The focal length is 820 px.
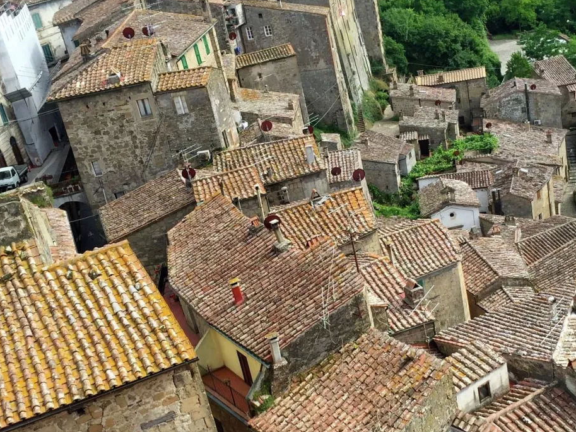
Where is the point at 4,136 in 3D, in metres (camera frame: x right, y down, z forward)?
(-14.03, -3.92, 42.03)

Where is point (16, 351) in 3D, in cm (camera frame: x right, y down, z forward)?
(-381, 191, 1172)

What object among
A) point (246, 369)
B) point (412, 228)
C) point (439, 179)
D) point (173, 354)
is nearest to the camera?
point (173, 354)

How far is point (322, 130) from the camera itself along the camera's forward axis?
52181 mm

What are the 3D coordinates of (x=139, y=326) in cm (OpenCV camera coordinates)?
(-214, 160, 1197)

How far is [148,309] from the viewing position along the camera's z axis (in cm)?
1220

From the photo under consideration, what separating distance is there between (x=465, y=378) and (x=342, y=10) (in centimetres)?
4752

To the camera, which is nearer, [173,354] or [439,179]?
[173,354]

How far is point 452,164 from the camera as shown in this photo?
4981 centimetres

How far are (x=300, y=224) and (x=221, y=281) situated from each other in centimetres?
486

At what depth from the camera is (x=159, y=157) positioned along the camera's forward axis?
3101cm

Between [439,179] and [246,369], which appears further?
[439,179]

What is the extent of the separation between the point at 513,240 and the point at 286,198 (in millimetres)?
14162

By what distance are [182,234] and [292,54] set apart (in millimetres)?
26053

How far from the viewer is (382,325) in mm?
18563

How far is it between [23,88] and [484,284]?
2688 centimetres

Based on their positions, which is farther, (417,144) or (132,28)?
(417,144)

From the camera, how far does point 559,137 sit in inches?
2133

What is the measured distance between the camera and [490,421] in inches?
641

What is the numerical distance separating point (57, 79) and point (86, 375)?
26215mm

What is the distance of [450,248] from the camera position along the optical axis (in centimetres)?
2503

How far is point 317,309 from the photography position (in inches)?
652

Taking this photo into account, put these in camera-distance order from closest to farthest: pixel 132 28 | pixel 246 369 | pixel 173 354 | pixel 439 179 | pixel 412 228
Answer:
1. pixel 173 354
2. pixel 246 369
3. pixel 412 228
4. pixel 132 28
5. pixel 439 179
